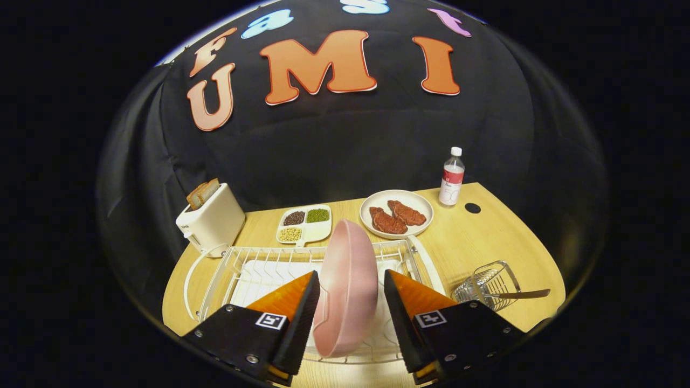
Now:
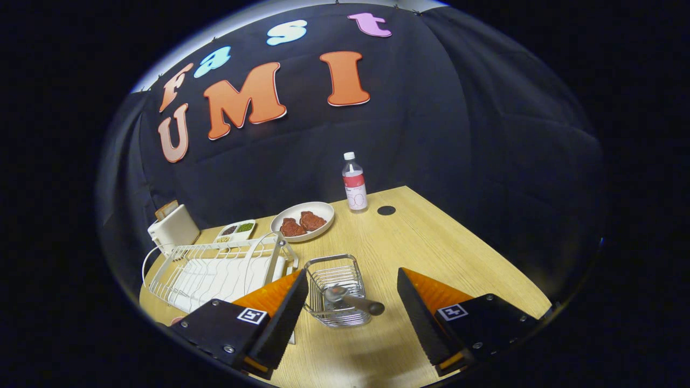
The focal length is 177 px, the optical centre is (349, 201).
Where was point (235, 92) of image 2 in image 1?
[309, 54]
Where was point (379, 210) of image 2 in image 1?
[466, 207]
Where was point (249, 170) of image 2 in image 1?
[320, 146]
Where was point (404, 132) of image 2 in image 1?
[481, 130]
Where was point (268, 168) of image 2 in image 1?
[345, 146]
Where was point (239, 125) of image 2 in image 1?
[313, 91]
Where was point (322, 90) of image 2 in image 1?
[415, 72]
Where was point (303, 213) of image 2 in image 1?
[391, 203]
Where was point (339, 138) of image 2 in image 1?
[427, 126]
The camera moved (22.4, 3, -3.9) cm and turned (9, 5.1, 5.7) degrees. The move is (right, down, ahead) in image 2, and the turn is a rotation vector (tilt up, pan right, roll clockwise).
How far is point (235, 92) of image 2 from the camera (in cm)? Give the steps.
Same point in image 1: (309, 54)
Lens distortion: too large to triangulate
Depth ≈ 42.9 cm
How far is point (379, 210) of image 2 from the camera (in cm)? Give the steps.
Same point in image 1: (466, 207)
Lens distortion: too large to triangulate
Depth ≈ 50.5 cm
